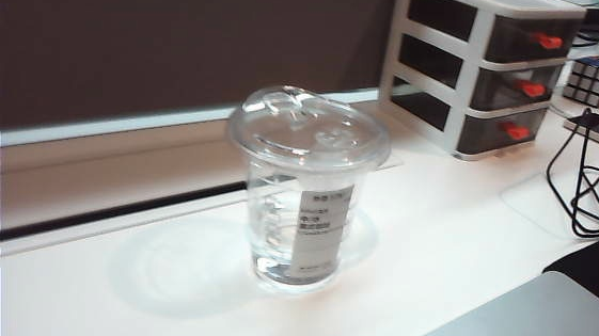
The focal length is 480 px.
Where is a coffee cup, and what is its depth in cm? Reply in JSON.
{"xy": [306, 186], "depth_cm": 26.3}
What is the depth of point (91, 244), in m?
0.327
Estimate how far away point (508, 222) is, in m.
0.426
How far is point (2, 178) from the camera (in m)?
0.378
